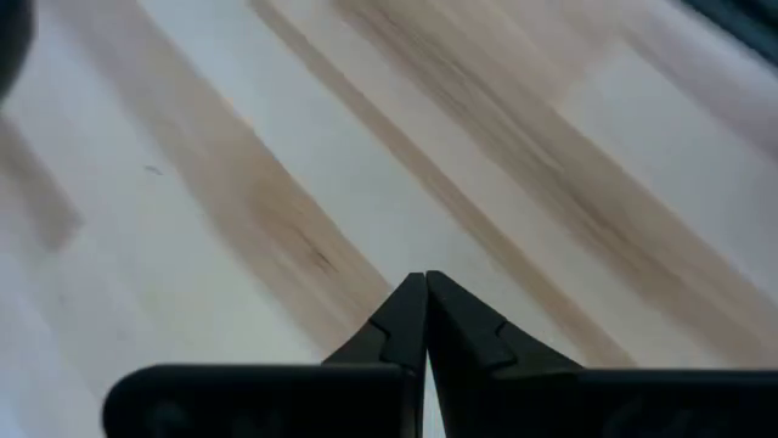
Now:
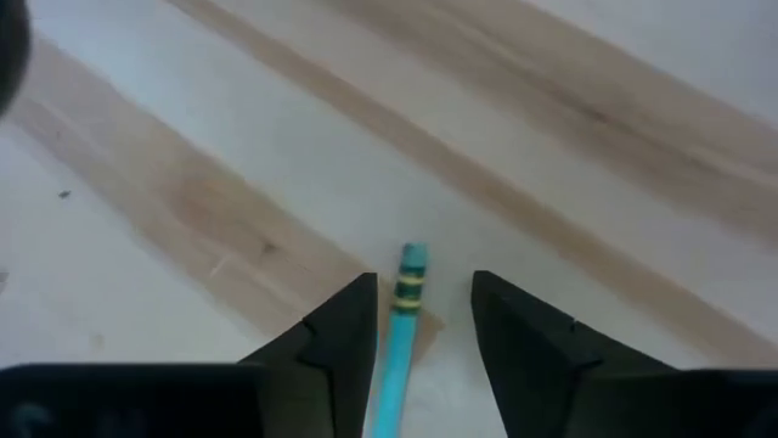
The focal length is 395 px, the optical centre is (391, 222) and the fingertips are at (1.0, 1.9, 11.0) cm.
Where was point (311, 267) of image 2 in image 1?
[345, 276]
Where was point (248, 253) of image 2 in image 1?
[297, 255]
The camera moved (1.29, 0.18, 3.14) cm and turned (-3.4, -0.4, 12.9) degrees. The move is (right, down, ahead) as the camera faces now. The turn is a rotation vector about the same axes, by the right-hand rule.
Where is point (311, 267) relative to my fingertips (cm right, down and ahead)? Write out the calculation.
Same point in image 1: (345, 276)
Lens distortion: small
Corrected for the turn = (345, 276) rotated by (3.4, 0.4, -12.9) degrees = (359, 261)
Disparity in x = 359 - 311 = 48 px
Pixels from centre = 359 - 391 = -32 px
Depth = (focal length * move right - pixels from centre * move ahead) / disparity = (395 * 1.29 - (-32) * 3.14) / 48 = (509.55 - (-100.48)) / 48 = 610.03 / 48 = 12.7 cm
Right of the camera = (x - centre x) * depth / focal length = (311 - 391) * 12.7 / 395 = -2.6 cm
Down from the camera = (y - centre y) * depth / focal length = (267 - 222) * 12.7 / 395 = 1.4 cm
From the fingertips = (right, down, depth) - fingertips = (-2.6, 1.4, 12.7) - (1.0, 1.9, 11.0) = (-3.6, -0.5, 1.7) cm
Between the fingers? no
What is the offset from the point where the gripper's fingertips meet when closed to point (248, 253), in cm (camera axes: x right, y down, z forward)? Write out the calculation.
Same point in image 1: (297, 255)
Lens distortion: small
Corrected for the turn = (297, 255) rotated by (3.4, 0.4, -12.9) degrees = (307, 251)
Disparity in x = 307 - 248 = 59 px
Pixels from centre = 307 - 391 = -84 px
Depth = (focal length * move right - pixels from centre * move ahead) / disparity = (395 * 1.29 - (-84) * 3.14) / 59 = (509.55 - (-263.76)) / 59 = 773.31 / 59 = 13.1 cm
Right of the camera = (x - centre x) * depth / focal length = (248 - 391) * 13.1 / 395 = -4.7 cm
Down from the camera = (y - centre y) * depth / focal length = (253 - 222) * 13.1 / 395 = 1.0 cm
From the fingertips = (right, down, depth) - fingertips = (-4.7, 1.0, 13.1) - (1.0, 1.9, 11.0) = (-5.7, -0.9, 2.1) cm
Between the fingers? no
